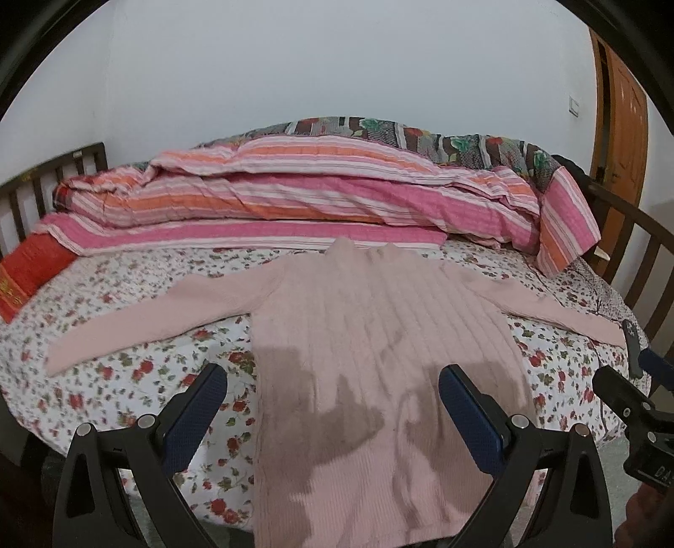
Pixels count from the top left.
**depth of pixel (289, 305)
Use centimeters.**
Approximately 34.8 cm.

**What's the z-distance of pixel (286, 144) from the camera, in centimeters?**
Somewhere near 54.0 cm.

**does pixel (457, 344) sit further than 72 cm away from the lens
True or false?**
false

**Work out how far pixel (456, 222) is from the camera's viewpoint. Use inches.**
The camera is 22.3 in from pixel (456, 222).

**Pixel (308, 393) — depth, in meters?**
Roughly 0.245 m from the viewpoint.

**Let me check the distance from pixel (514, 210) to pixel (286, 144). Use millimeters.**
Looks like 622 mm.

